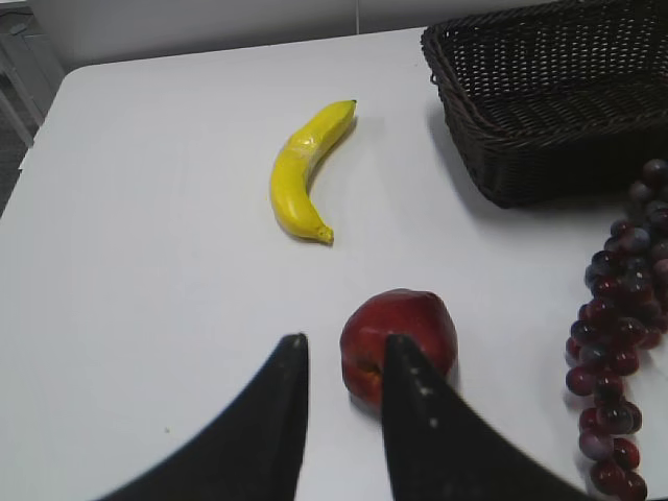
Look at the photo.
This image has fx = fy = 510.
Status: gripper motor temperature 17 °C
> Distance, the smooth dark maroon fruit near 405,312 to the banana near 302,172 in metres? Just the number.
0.188
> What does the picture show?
A gripper's two dark fingers reach over a white table holding some fruit and a dark basket.
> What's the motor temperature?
The gripper motor temperature is 17 °C.
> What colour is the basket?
Very dark brown or black
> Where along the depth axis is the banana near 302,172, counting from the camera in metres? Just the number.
0.449
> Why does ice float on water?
Ice floats because it is less dense than liquid water.
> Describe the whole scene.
A white table holds a banana, a round dark red fruit and a bunch of dark grapes, with a dark woven basket at the top right. Two blurry dark gripper fingers rise from the bottom of the view, close to the round red fruit.
